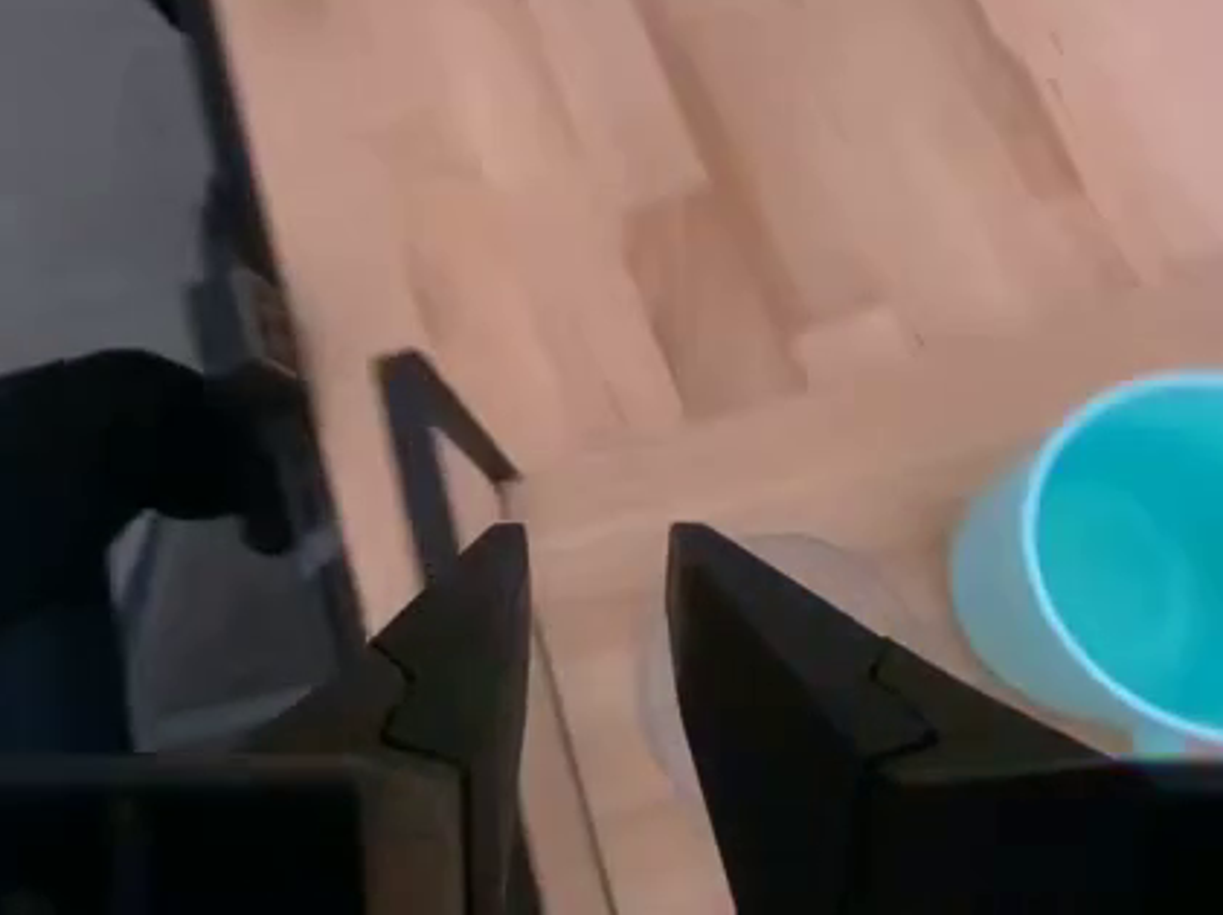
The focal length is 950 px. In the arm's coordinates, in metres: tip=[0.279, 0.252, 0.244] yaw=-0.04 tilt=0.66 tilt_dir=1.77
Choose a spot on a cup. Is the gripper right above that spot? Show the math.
Cup: pixel (1198, 562)
Where the gripper would land: (678, 634)
Gap right in the picture ≈ 0.156 m
Gap up in the picture ≈ 0.018 m
Picture right, in the arm's axes = (cos(yaw), sin(yaw)) = (cos(-0.04), sin(-0.04)) = (0.999, -0.040)
Picture up, in the arm's axes = (-sin(yaw), cos(yaw)) = (0.040, 0.999)
Move = gap right × picture right + gap up × picture up = 0.156 × (0.999, -0.040) + 0.018 × (0.040, 0.999) = (0.157, 0.012) m
Target = tip + move = (0.279, 0.252) + (0.157, 0.012) = (0.436, 0.264) m
Length of the move = √(0.157² + 0.012²) = 0.157 m
Lined up (within 0.02 m)? 0.157 ≥ 0.02, so no
